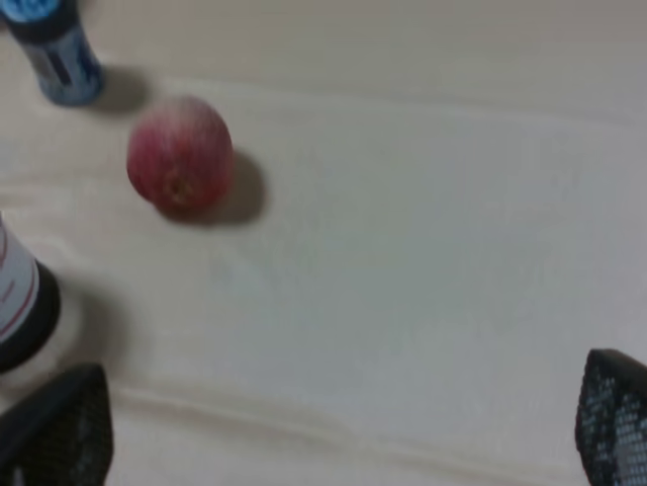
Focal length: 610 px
1. Pick the nearer of the spot at 193,262 and the spot at 425,76.
the spot at 193,262
2. As seen in the photo, which lies farther from the camera: the spot at 559,193 or the spot at 459,17?
The more distant is the spot at 459,17.
3. Which is farther out, the spot at 499,61 or the spot at 523,209?
The spot at 499,61, by depth.
